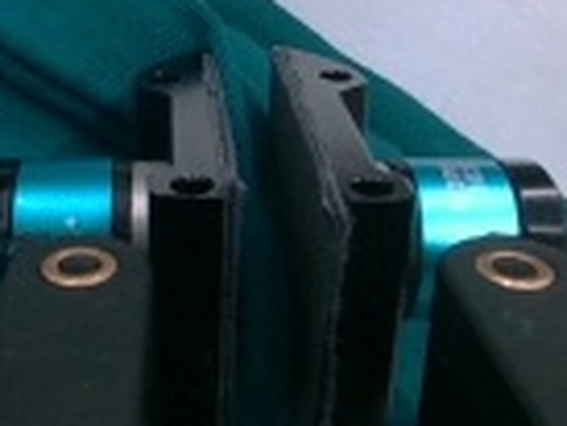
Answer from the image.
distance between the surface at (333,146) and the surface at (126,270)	2.9 cm
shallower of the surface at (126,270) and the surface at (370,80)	the surface at (126,270)
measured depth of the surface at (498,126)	16.1 cm
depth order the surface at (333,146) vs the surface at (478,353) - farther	the surface at (333,146)
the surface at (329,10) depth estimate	15.7 cm
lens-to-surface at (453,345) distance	7.4 cm
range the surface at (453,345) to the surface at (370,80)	7.8 cm
